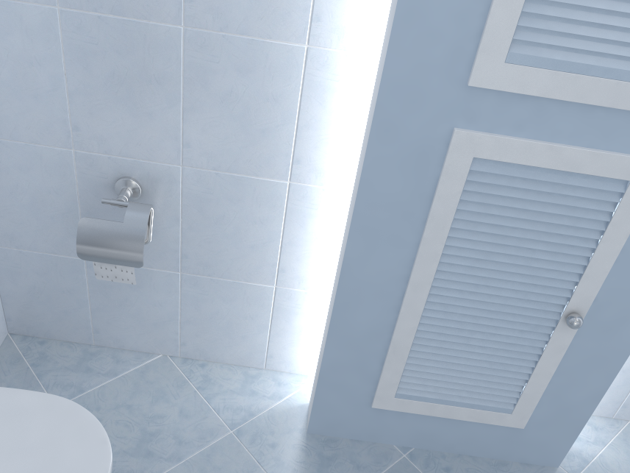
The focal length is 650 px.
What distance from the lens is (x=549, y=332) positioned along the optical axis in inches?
58.4

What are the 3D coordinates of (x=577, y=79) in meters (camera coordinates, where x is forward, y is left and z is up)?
(1.11, -0.45, 0.27)

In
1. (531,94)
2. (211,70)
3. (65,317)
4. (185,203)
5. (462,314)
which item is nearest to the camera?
(531,94)

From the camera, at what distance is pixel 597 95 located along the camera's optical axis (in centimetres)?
113

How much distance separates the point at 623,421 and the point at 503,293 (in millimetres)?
861

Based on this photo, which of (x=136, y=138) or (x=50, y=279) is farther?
(x=50, y=279)

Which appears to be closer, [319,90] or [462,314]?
[319,90]

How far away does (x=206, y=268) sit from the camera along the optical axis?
1.70 m

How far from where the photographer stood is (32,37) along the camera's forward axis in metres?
1.35

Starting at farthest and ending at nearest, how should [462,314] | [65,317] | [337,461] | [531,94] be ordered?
[65,317] → [337,461] → [462,314] → [531,94]

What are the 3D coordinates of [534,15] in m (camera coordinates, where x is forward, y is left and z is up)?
(1.06, -0.36, 0.36)

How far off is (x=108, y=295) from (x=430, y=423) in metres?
0.93

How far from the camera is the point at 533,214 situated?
4.25 ft

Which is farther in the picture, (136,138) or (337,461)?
(337,461)

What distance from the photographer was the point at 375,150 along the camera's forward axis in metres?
1.23

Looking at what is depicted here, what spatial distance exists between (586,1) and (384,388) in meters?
1.00

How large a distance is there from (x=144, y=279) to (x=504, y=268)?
93cm

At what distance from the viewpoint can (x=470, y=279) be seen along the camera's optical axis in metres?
1.40

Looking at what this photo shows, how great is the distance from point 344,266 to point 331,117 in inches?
12.8

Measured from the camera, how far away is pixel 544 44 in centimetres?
109

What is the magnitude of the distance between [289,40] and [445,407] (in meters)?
0.98

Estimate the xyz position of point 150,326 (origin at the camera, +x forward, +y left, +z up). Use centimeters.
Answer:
(185, 47, -25)

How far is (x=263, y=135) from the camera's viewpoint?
1.45 metres
